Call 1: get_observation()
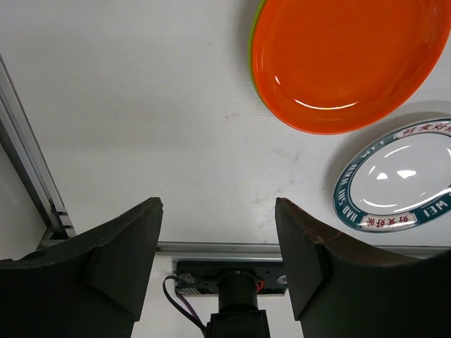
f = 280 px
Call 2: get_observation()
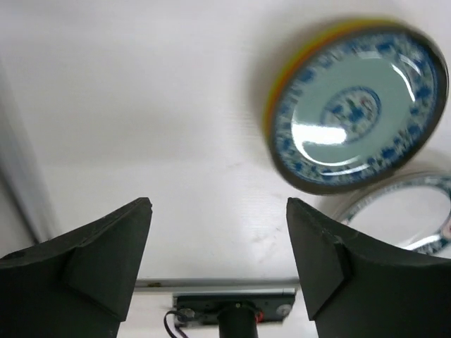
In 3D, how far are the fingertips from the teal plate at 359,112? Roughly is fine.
16 cm

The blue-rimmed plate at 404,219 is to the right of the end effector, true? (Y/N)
Y

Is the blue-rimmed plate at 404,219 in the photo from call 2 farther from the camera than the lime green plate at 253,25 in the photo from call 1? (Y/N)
Y

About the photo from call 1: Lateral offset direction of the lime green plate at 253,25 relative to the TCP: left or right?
right

